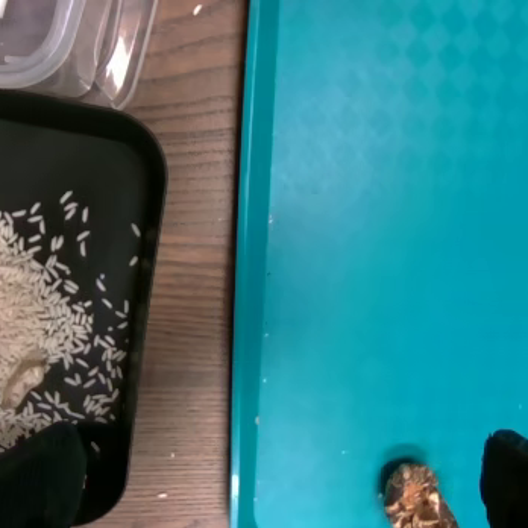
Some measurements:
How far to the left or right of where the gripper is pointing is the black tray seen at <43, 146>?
4.4 in to the left.
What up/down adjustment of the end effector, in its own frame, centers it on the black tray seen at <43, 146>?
1.0 in up.
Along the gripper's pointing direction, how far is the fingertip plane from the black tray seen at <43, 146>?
6.2 in.
